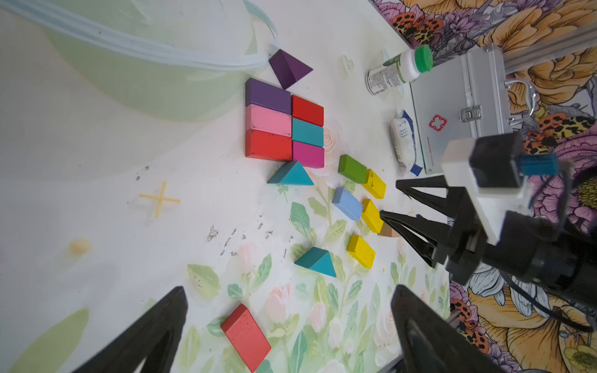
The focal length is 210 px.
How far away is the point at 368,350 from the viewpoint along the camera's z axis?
1.236 feet

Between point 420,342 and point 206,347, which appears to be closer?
point 420,342

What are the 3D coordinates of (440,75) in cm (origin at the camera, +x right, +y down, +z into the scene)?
(35.8, -23.6, 50.2)

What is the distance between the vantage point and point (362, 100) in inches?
16.41

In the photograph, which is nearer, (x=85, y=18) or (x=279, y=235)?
(x=85, y=18)

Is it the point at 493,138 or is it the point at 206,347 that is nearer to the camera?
the point at 493,138

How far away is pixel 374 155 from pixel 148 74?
386 mm

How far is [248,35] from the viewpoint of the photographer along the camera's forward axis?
26.8cm

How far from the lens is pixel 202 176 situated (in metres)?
0.222

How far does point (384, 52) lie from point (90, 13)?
514 millimetres

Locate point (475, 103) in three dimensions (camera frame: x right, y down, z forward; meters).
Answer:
(0.413, -0.163, 0.469)

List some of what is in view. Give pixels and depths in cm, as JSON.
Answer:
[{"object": "white packet", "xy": [402, 138], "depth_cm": 45.1}, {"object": "metal case", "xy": [452, 93], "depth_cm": 49.4}, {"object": "white bottle", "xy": [403, 66], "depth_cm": 36.9}, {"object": "latch", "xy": [471, 113], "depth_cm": 47.5}, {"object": "red sign", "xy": [437, 123], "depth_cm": 53.3}]

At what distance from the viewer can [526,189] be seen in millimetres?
164

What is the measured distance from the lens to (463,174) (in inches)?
7.07

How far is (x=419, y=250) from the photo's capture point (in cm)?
25.6

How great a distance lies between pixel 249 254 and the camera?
24.8cm

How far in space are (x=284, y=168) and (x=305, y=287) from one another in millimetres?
162

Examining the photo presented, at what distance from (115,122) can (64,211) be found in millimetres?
75
